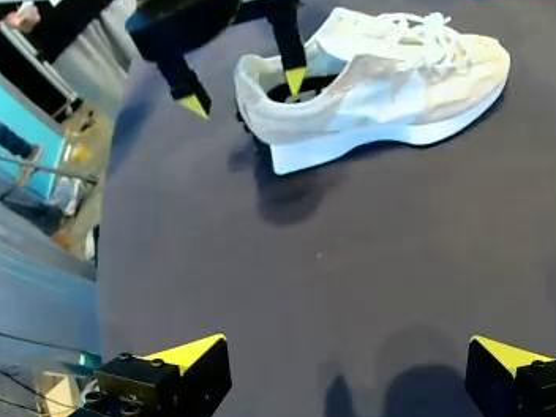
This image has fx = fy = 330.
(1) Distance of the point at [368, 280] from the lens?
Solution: 10.9 in
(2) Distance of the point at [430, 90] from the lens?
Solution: 10.5 in
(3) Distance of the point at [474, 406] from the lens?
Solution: 7.8 in
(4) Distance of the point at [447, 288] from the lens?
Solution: 9.7 in
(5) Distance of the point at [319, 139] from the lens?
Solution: 12.2 in
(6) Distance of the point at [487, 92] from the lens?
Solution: 10.5 in
